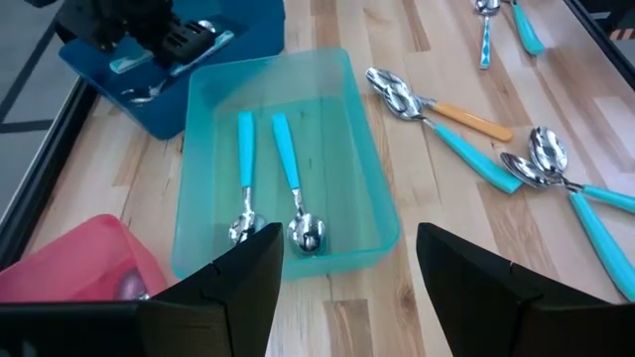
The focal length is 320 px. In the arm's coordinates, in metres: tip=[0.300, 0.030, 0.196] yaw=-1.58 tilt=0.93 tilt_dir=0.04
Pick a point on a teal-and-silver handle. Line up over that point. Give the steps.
Teal-and-silver handle: pixel (616, 263)
Spot straight below the gripper: (348, 330)
Error right in the picture: about 0.243 m
Error up in the picture: about 0.051 m
Picture right, in the arm's axes = (cos(yaw), sin(yaw)) = (cos(-1.58), sin(-1.58)) = (-0.009, -1.000)
Picture up, in the arm's axes = (-sin(yaw), cos(yaw)) = (1.000, -0.009)
Move = error right * picture right + error up * picture up = 0.243 * (-0.009, -1.000) + 0.051 * (1.000, -0.009) = (0.049, -0.243) m
New position = tip + move = (0.300, 0.030) + (0.049, -0.243) = (0.349, -0.213) m
Length of the move = sqrt(0.049^2 + (-0.243)^2) = 0.248 m
Already lined up (within 0.02 m)? 0.248 >= 0.02, so no
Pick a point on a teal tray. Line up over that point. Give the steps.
Teal tray: pixel (299, 84)
Spot straight below the gripper: (348, 330)
Error right in the picture: about -0.051 m
Error up in the picture: about 0.289 m
Picture right, in the arm's axes = (cos(yaw), sin(yaw)) = (cos(-1.58), sin(-1.58)) = (-0.009, -1.000)
Picture up, in the arm's axes = (-sin(yaw), cos(yaw)) = (1.000, -0.009)
Move = error right * picture right + error up * picture up = -0.051 * (-0.009, -1.000) + 0.289 * (1.000, -0.009) = (0.289, 0.048) m
New position = tip + move = (0.300, 0.030) + (0.289, 0.048) = (0.589, 0.078) m
Length of the move = sqrt(0.289^2 + 0.048^2) = 0.293 m
Already lined up (within 0.02 m)? 0.293 >= 0.02, so no
